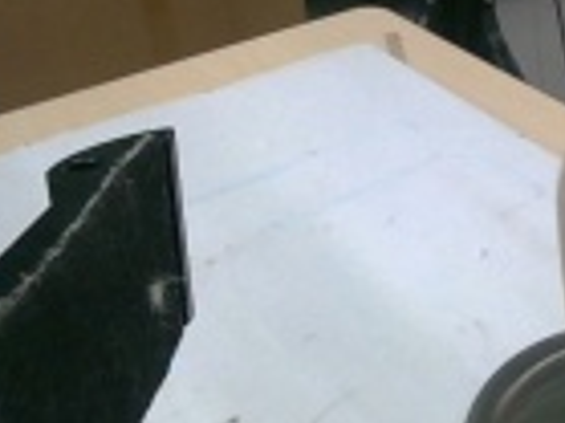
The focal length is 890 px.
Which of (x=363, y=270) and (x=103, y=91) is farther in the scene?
(x=103, y=91)

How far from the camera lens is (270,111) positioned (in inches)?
24.13

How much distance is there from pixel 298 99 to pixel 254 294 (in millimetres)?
208

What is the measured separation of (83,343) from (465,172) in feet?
1.502

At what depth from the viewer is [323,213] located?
0.503m

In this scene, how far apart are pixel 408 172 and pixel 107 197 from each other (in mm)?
453

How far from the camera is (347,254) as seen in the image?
0.470 meters

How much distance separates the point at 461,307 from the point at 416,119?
0.624 ft

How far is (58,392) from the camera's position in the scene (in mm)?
77

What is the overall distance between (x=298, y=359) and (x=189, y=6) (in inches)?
66.72

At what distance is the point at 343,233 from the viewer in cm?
48.6

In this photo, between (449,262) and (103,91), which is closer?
(449,262)

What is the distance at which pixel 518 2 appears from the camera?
2345 mm

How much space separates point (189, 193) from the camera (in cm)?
54.2

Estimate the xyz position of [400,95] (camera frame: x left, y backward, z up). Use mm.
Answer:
(-83, -608, 81)

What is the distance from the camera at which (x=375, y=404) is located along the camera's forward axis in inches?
15.04

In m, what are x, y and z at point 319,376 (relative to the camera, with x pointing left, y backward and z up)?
(-0.018, -0.401, -0.073)

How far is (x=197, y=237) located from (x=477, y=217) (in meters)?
0.154

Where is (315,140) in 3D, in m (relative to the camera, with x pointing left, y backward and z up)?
(-0.023, -0.574, 0.046)

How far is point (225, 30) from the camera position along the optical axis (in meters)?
2.066

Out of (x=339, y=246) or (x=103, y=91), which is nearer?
(x=339, y=246)
